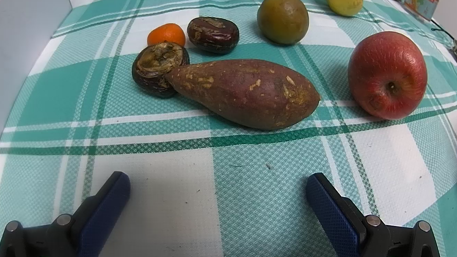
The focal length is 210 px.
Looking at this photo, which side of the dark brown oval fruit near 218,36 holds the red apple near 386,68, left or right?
Right.
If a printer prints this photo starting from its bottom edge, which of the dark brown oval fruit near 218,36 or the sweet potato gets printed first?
The sweet potato.
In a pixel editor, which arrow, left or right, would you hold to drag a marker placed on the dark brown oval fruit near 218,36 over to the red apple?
Right.
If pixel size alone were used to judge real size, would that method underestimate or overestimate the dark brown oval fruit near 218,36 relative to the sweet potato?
Underestimate.
